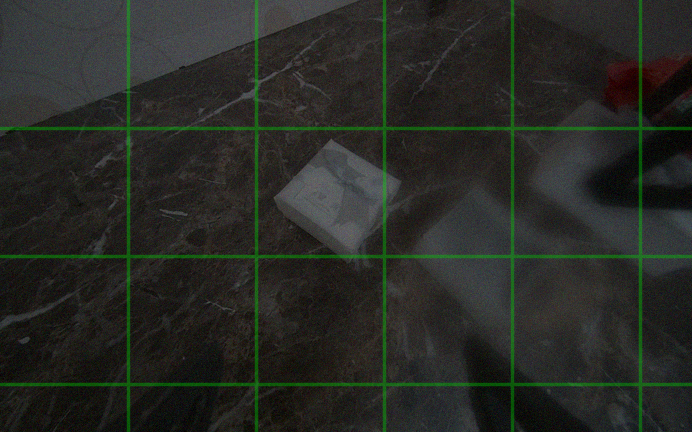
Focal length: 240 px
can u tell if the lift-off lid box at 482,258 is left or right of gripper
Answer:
The lift-off lid box at 482,258? right.
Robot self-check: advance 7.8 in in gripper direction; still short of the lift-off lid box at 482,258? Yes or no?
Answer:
No.
